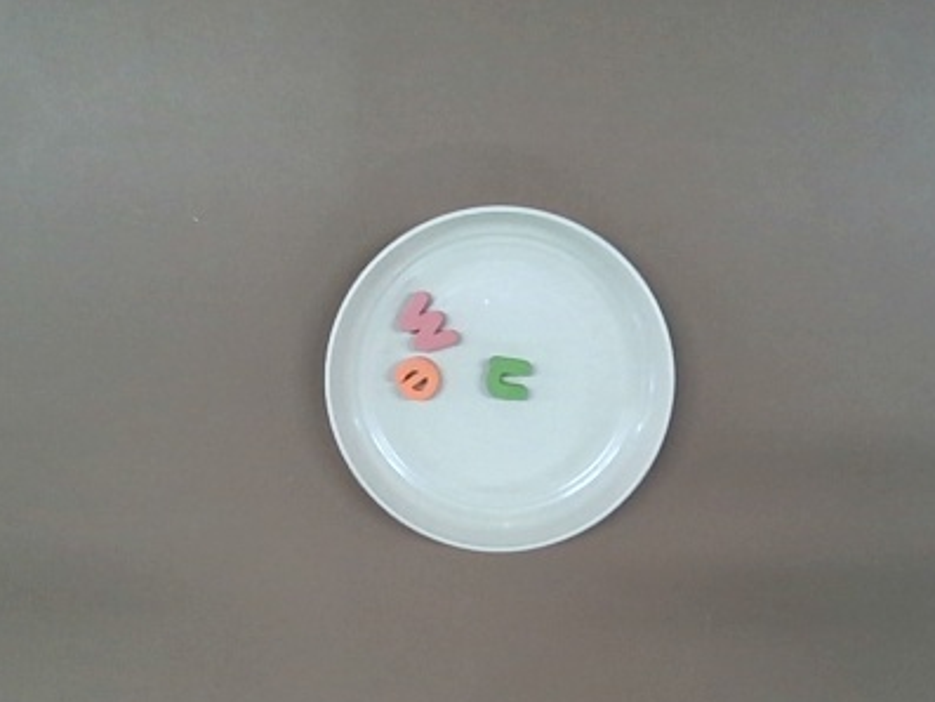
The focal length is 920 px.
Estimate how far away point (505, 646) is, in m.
0.581
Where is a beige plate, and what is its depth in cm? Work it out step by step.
Location: (545, 484)
Opposite edges: (323, 379), (674, 379)
Apparent size = 674 - 323 = 351 px
Real size ≈ 20.0 cm
Depth = focal length × real size / apparent size = 920 × 20.0 / 351 = 52.4 cm
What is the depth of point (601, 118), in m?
0.506
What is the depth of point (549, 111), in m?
0.506
